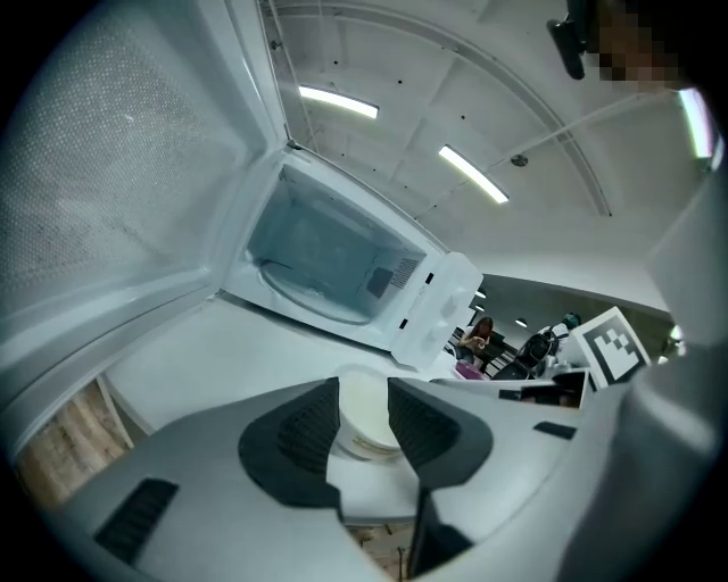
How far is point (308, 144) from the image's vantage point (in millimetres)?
3689

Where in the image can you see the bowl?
(364, 427)

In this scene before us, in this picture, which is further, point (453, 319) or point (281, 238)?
point (281, 238)

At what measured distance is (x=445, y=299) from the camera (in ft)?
1.016

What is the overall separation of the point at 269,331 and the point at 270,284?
72mm

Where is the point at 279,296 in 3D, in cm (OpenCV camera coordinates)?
(-12.6, 0.6, 24.5)

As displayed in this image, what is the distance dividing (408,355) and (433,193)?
15.938 ft

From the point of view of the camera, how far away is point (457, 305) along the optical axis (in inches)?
12.40

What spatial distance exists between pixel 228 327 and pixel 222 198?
0.510 feet

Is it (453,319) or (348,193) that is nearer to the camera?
(348,193)

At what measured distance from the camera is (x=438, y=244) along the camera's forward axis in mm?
305

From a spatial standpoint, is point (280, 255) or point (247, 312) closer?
point (247, 312)

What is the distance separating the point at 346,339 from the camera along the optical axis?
1.098 ft

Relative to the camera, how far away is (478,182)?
1.987m

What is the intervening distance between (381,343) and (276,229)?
1.298ft

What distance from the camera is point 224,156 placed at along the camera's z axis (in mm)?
102

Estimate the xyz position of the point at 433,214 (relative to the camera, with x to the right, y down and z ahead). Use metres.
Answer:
(2.167, -2.370, 4.701)

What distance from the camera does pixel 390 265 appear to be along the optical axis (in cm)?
41.3
